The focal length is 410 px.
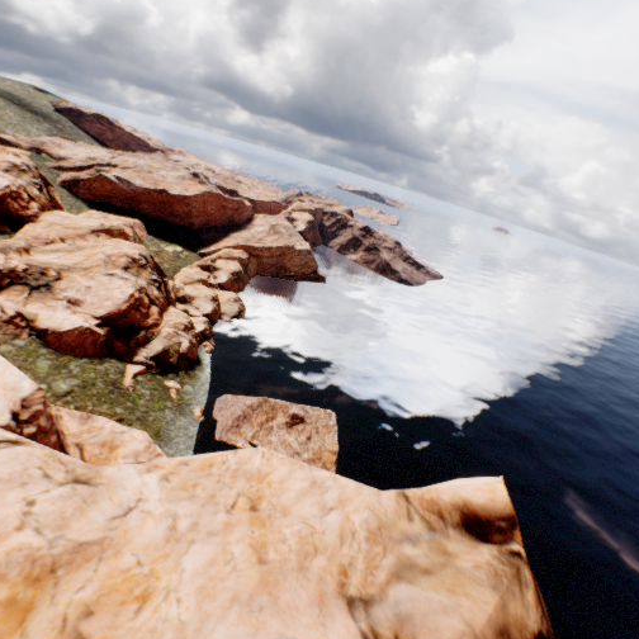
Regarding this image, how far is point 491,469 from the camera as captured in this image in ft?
158

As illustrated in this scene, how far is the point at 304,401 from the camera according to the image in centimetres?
4861

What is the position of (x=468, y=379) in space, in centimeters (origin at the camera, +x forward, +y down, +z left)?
(6741, 970, -2384)

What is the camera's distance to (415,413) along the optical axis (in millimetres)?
53487

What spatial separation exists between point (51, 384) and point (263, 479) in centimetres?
3023

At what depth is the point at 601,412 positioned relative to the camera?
71603 millimetres

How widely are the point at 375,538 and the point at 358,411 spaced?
1570 inches

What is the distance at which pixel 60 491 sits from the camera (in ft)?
28.5

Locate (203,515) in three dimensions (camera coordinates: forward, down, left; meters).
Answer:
(10.06, 4.85, 2.90)

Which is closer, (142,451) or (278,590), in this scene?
(278,590)

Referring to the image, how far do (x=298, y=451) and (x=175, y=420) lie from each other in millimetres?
12257

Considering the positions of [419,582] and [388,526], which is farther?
[388,526]

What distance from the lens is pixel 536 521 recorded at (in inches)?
1685

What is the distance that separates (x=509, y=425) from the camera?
58293 millimetres

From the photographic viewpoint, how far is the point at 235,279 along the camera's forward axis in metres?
69.3

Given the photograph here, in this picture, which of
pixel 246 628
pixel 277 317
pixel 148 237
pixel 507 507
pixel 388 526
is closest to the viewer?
pixel 246 628

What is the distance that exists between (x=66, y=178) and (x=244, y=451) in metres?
76.8

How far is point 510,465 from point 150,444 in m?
41.3

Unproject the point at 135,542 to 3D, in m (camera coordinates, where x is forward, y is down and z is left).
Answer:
(8.54, 4.71, 3.93)

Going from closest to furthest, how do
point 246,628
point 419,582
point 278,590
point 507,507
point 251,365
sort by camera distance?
1. point 246,628
2. point 278,590
3. point 419,582
4. point 507,507
5. point 251,365

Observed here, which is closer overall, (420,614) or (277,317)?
(420,614)

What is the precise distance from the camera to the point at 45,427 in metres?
14.2

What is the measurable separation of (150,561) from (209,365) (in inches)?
1649
